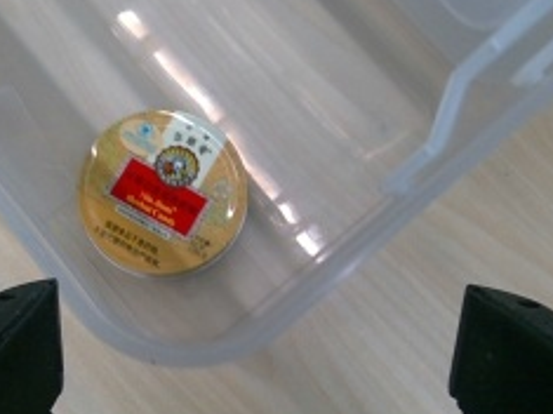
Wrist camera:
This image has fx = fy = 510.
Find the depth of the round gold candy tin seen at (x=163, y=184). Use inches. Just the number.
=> 8.0
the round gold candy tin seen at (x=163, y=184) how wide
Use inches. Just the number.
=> 2.6
